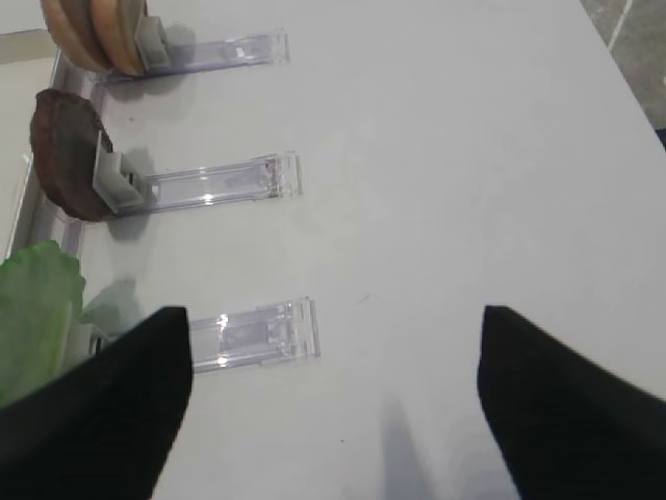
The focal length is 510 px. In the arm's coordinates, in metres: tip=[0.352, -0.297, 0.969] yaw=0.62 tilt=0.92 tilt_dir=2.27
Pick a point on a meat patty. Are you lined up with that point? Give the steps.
Meat patty: pixel (66, 156)
Where the gripper would land, going straight down: (366, 450)
Offset right in the image ≈ -0.167 m
Offset up in the image ≈ 0.151 m
Image right, in the arm's axes = (cos(yaw), sin(yaw)) = (cos(0.62), sin(0.62)) = (0.814, 0.581)
Image up, in the arm's axes = (-sin(yaw), cos(yaw)) = (-0.581, 0.814)
Move = offset right × image right + offset up × image up = -0.167 × (0.814, 0.581) + 0.151 × (-0.581, 0.814) = (-0.224, 0.026) m
New position = tip + move = (0.352, -0.297) + (-0.224, 0.026) = (0.128, -0.271) m
Length of the move = √((-0.224)² + 0.026²) = 0.226 m
Lined up (within 0.02 m)? 0.226 ≥ 0.02, so no
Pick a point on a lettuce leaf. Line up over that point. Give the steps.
Lettuce leaf: pixel (36, 314)
Where the gripper would land, going straight down: (366, 450)
Offset right in the image ≈ -0.156 m
Offset up in the image ≈ 0.054 m
Image right, in the arm's axes = (cos(yaw), sin(yaw)) = (cos(0.62), sin(0.62)) = (0.814, 0.581)
Image up, in the arm's axes = (-sin(yaw), cos(yaw)) = (-0.581, 0.814)
Move = offset right × image right + offset up × image up = -0.156 × (0.814, 0.581) + 0.054 × (-0.581, 0.814) = (-0.158, -0.047) m
New position = tip + move = (0.352, -0.297) + (-0.158, -0.047) = (0.194, -0.344) m
Length of the move = √((-0.158)² + (-0.047)²) = 0.165 m
Lined up before moving (within 0.02 m)? 0.165 ≥ 0.02, so no
